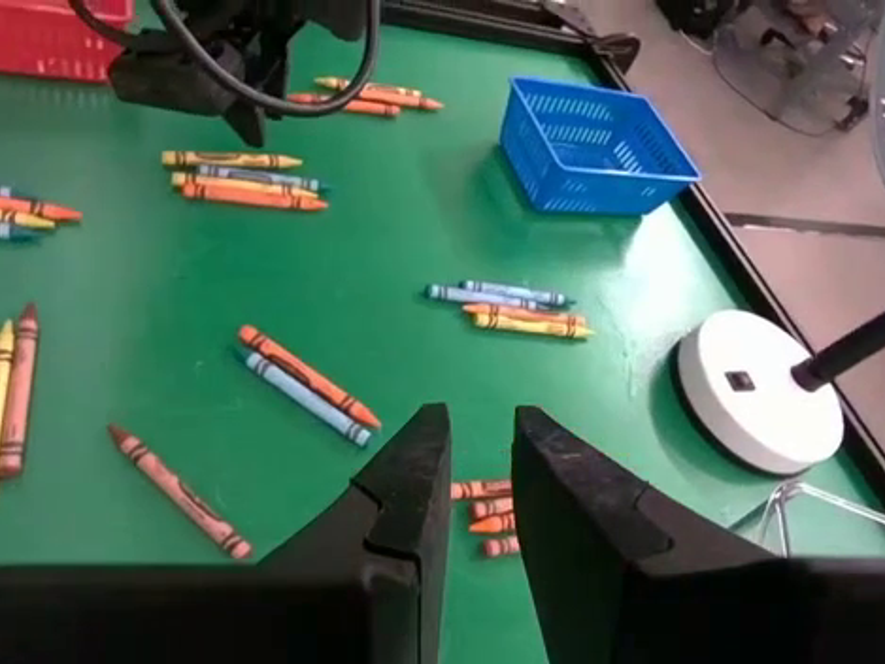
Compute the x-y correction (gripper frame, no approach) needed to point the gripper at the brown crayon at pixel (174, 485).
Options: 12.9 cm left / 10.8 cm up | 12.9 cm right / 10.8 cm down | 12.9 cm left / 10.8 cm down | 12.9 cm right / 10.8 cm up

12.9 cm left / 10.8 cm down

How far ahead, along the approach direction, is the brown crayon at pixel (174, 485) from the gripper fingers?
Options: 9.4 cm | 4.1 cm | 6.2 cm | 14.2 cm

14.2 cm

